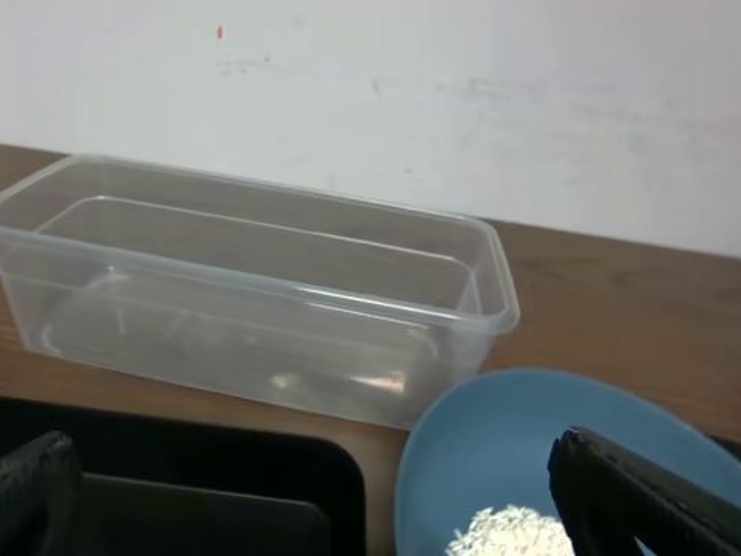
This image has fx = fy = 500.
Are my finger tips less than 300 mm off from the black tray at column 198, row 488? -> yes
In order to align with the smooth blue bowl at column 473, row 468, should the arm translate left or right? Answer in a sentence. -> Horizontally, the smooth blue bowl at column 473, row 468 is offset from the gripper to the right.
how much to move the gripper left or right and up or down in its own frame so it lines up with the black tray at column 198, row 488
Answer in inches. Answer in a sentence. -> It's 2 in left and 6 in down in the gripper's frame.
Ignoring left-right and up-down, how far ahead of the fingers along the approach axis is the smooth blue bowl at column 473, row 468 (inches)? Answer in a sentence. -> Looking down the gripper's axis, the fingertips are behind the smooth blue bowl at column 473, row 468 by 5 in.
